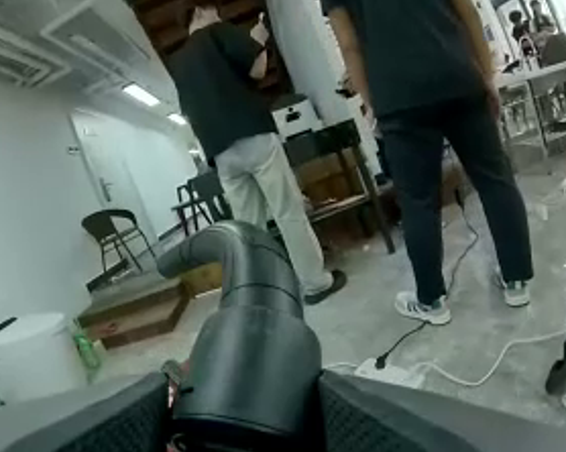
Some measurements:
What's the distance from my viewpoint to the spot at pixel [214, 290]?
A) 471 cm
B) 233 cm
B) 233 cm
The spot at pixel [288, 153] to the spot at pixel [214, 290], how far?
A) 426 cm
B) 123 cm
C) 282 cm
D) 186 cm
B) 123 cm
Find the distance between the spot at pixel [467, 198] and the camera.
A) 1019 cm
B) 228 cm
C) 2155 cm
D) 482 cm
B) 228 cm
does the spot at pixel [288, 90] sit further than 900 cm away from the lens
A) No
B) Yes
A) No
How far apart, point to point, are the spot at pixel [288, 90] and the spot at pixel [47, 55]?
A) 283 cm
B) 435 cm
A) 283 cm
How far off is the spot at pixel [47, 55] from whoever took this picture?
A) 211 cm
B) 337 cm
A) 211 cm
